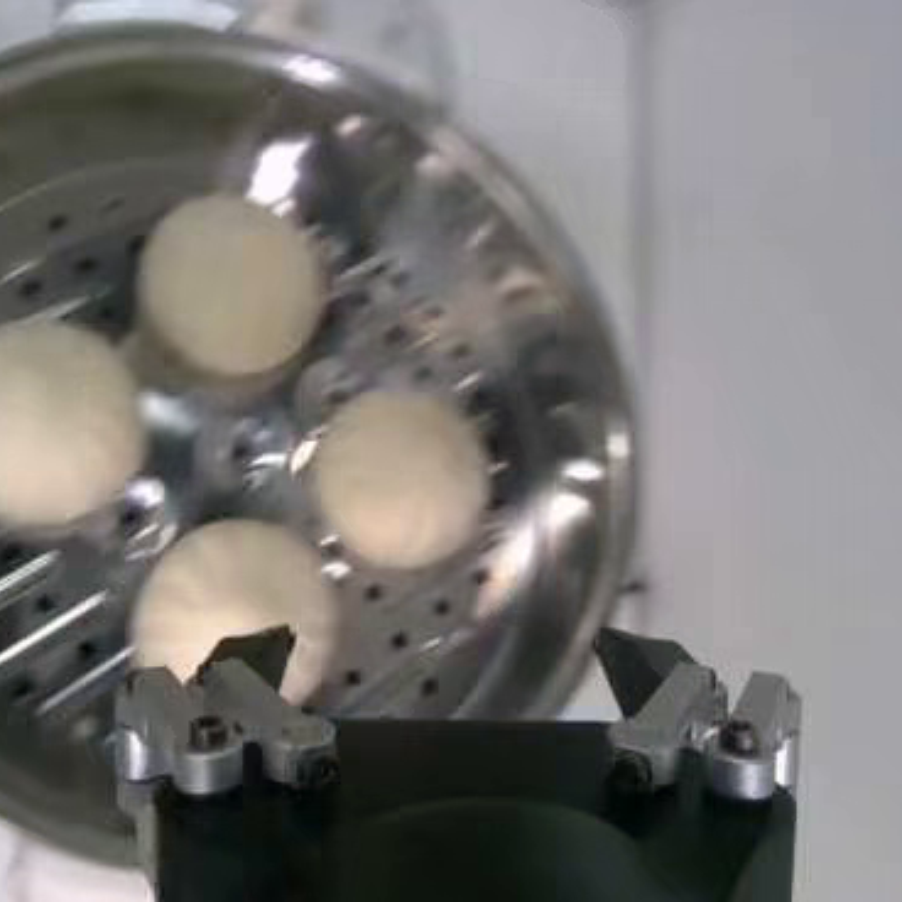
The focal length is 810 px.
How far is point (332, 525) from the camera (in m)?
0.328
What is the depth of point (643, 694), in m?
0.190
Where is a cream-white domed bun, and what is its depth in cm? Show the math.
Pixel: (33, 427)
Endpoints: (34, 322), (34, 528)
Apparent span = 528 - 322 = 206 px
Real span ≈ 7.3 cm
Distance = focal length * real span / apparent span = 810 * 7.3 / 206 = 28.7 cm
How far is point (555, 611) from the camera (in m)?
0.314
